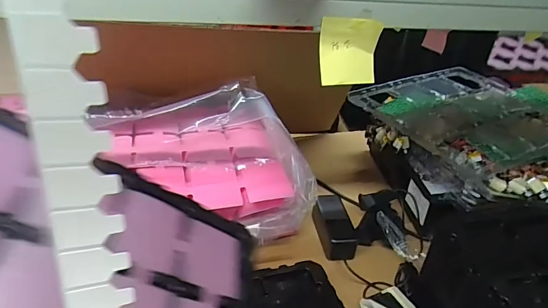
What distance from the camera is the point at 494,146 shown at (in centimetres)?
70.0

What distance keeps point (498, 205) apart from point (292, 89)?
0.568 m

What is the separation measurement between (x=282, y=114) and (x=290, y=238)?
16.03 inches

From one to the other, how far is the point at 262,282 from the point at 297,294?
0.056 meters

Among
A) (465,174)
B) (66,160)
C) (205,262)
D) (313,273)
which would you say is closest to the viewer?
(66,160)

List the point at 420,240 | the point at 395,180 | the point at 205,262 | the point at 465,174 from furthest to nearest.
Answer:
the point at 395,180 > the point at 420,240 > the point at 465,174 > the point at 205,262

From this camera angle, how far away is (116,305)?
0.191 meters

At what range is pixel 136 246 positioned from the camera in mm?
401

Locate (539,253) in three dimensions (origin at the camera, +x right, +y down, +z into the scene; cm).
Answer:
(37.2, 14.0, 55.2)

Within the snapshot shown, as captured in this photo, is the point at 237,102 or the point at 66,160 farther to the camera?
the point at 237,102

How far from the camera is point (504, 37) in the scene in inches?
50.96

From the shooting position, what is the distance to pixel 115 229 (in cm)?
17.9

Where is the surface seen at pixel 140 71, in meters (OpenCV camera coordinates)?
(-0.293, -0.180, 0.868)

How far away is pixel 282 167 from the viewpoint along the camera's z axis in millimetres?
660

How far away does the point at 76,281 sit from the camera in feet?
0.592

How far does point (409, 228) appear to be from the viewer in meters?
0.790

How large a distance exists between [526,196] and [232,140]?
50.6 cm

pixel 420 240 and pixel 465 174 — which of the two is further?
pixel 420 240

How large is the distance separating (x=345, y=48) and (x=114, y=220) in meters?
0.356

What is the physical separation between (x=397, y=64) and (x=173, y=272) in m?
0.854

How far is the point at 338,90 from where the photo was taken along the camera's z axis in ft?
3.257

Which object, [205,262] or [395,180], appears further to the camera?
[395,180]

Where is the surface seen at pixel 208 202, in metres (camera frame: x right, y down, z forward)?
(-0.100, 0.073, 0.601)
